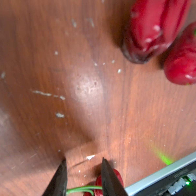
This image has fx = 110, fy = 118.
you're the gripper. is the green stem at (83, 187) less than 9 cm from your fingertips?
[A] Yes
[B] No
A
